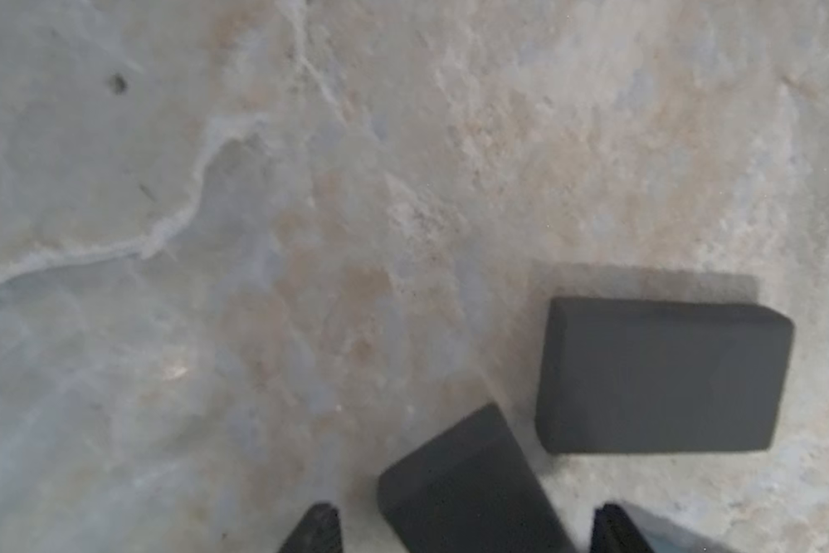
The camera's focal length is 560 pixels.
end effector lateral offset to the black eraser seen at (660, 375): 33mm to the right.
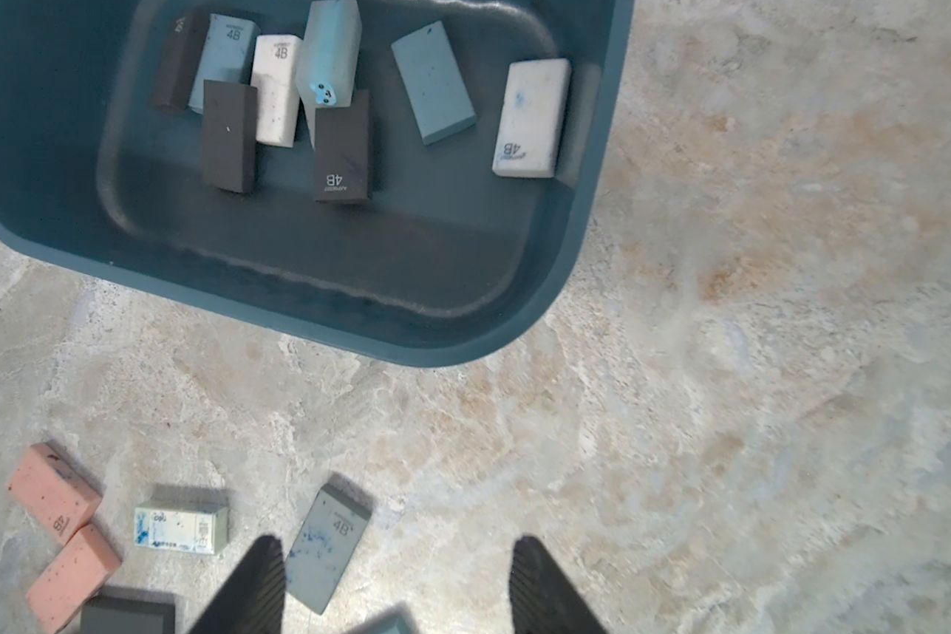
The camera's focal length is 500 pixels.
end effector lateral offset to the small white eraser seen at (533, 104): 53mm to the right.
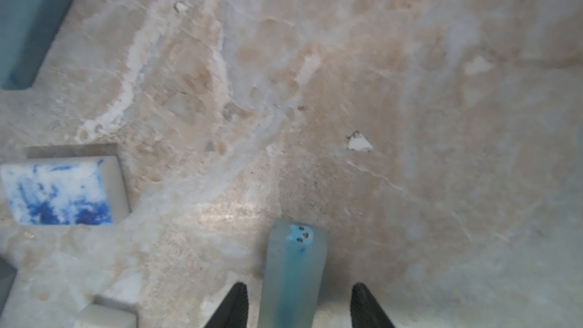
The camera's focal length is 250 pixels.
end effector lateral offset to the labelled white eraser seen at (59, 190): 94mm to the left.
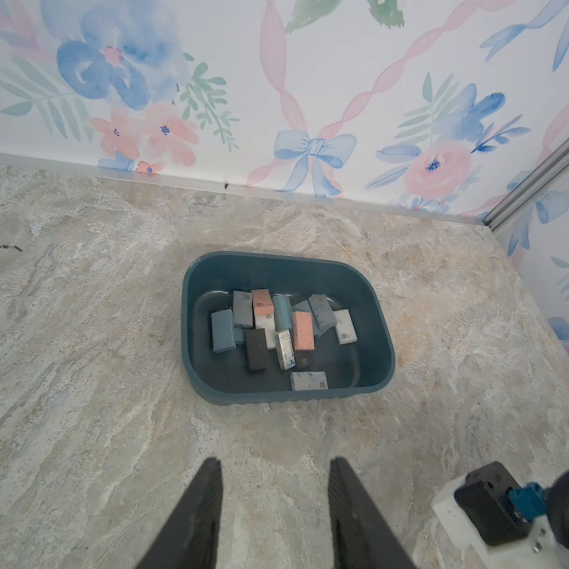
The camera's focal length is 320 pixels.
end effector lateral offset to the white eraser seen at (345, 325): 94mm to the right.
